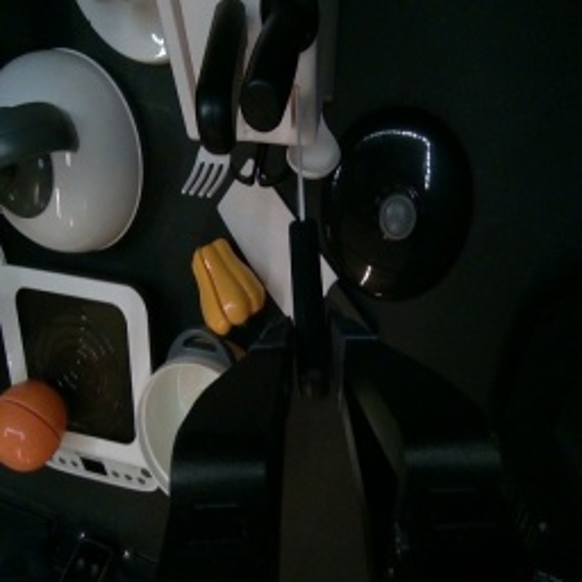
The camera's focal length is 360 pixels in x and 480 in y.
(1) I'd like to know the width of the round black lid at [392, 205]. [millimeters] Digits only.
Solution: 108
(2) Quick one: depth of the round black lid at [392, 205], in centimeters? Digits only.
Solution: 25.2
